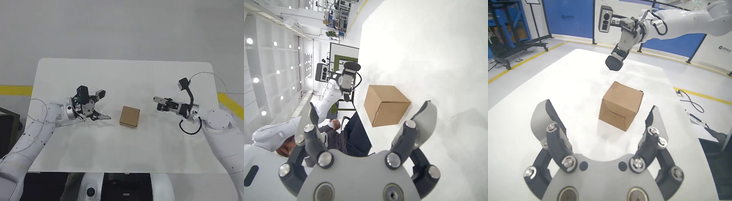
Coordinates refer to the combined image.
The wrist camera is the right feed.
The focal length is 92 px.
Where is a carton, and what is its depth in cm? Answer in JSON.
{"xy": [621, 105], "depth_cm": 19.3}
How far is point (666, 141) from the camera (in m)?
0.078
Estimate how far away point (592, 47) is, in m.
2.594
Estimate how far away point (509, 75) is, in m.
1.319
